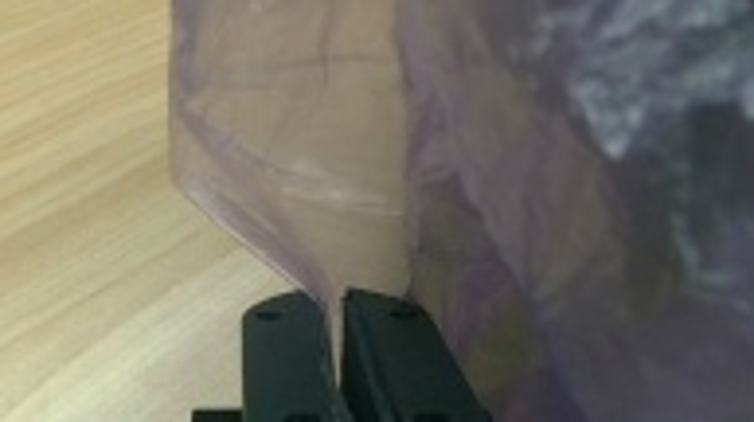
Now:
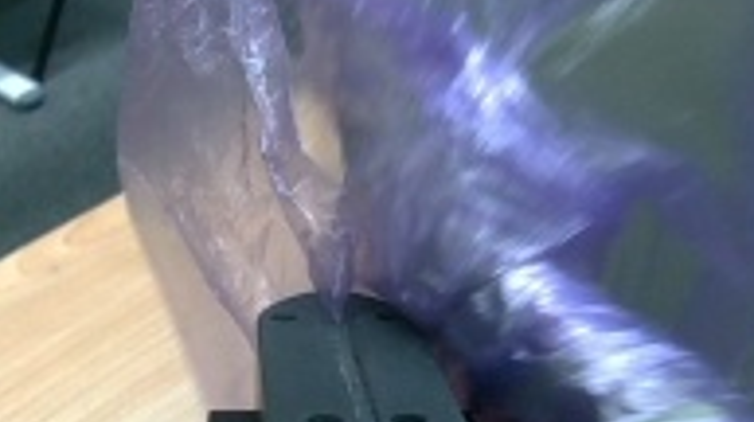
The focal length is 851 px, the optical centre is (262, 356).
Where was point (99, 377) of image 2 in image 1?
[64, 77]
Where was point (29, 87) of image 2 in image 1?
out of view
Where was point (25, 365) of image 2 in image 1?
out of view
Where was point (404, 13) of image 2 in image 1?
out of view
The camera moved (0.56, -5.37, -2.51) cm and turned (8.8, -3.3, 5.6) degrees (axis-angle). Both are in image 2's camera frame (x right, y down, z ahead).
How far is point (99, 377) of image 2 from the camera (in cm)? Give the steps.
Same point in image 1: (64, 77)
Lens distortion: small
Without the rotation = (64, 77) rotated by (-8.8, 3.3, -5.6) degrees = (102, 235)
Parallax in y = 235 - 377 = -142 px
Pixels from centre = 235 - 356 = -121 px
Depth = (focal length · move down - pixels from centre · move ahead) / parallax = (851 · (-5.37) - (-121) · (-2.51)) / (-142) = (-4569.87 - 303.71) / (-142) = -4873.58 / (-142) = 34.3 cm
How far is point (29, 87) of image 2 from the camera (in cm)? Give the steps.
Same point in image 1: out of view, so can't triangulate
Estimated depth ≈ 175.6 cm
